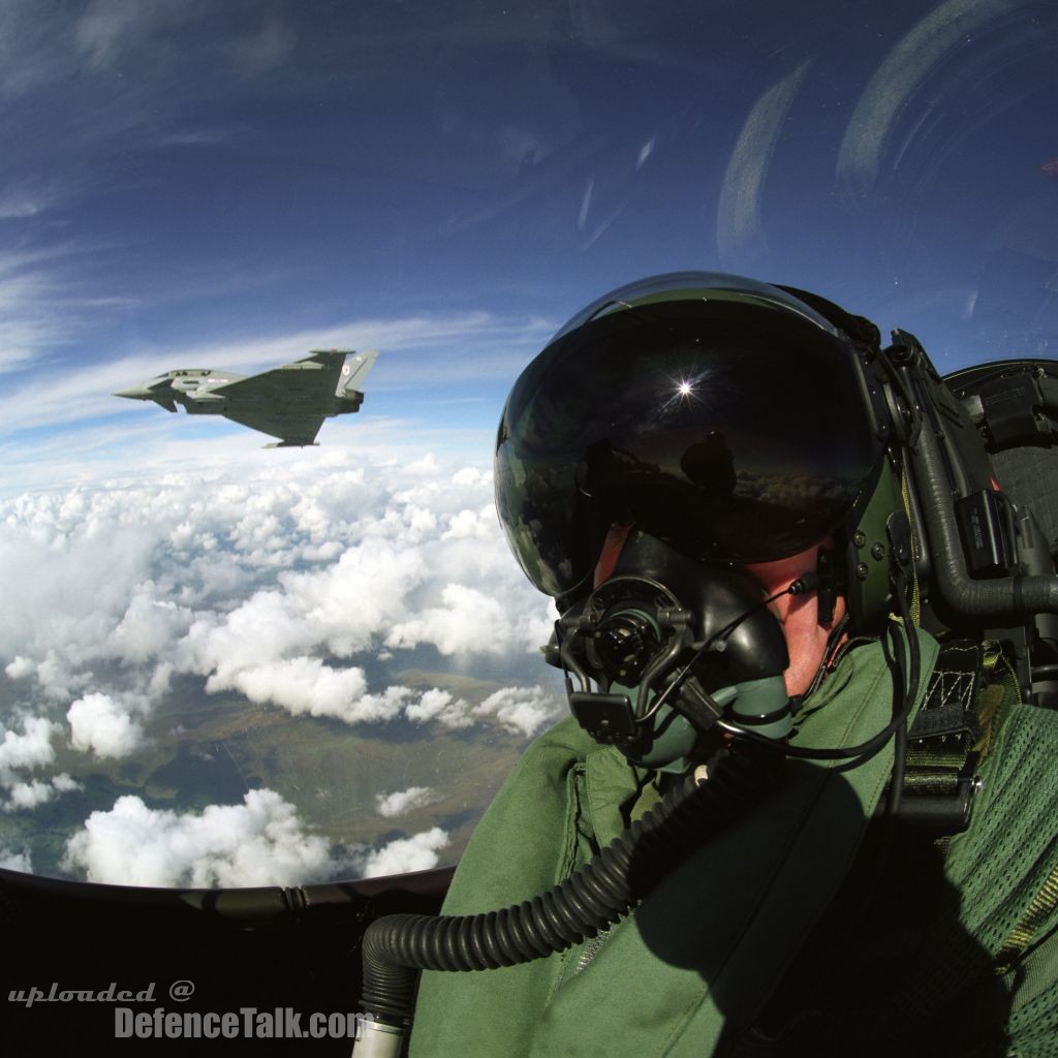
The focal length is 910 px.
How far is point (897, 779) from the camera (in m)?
0.567
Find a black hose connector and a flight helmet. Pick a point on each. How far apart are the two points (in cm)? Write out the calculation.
Black hose connector: pixel (570, 895), depth ~ 60.8 cm
Flight helmet: pixel (695, 431), depth ~ 64.4 cm
Gap across the image ~ 32.5 cm
Depth gap = 64.4 - 60.8 = 3.6 cm
Straight-line distance = sqrt(gap across the image**2 + depth gap**2) = sqrt(32.5**2 + 3.6**2) = 32.7 cm
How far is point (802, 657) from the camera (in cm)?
66.8
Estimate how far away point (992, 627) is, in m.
0.743
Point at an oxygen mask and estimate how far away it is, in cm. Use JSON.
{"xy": [674, 656], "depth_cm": 59.3}
